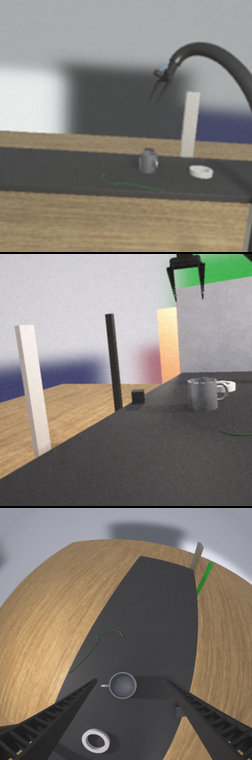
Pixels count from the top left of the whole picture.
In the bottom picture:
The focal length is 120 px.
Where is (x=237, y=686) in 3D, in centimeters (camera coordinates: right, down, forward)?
(163.6, 77.4, 99.2)

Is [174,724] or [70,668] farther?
[70,668]

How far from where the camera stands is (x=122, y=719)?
1.163 ft

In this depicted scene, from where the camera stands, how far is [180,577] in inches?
29.16

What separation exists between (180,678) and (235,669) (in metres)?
1.61

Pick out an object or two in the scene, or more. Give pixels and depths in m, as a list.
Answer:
- mug (122, 685): 0.416 m

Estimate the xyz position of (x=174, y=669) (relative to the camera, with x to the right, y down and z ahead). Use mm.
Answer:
(204, 150, 438)

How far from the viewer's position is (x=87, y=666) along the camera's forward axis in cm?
45.9

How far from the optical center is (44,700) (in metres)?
1.05

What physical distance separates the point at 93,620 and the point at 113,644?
46.57 inches

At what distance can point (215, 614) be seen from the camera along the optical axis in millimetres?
1594

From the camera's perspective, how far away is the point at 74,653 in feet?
4.48

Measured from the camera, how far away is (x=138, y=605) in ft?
1.99

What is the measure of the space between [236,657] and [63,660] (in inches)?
100.66

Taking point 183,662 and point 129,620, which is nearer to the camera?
point 183,662

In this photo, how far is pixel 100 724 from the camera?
343mm

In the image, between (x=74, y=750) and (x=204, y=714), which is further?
(x=74, y=750)

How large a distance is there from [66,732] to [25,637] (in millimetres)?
1967
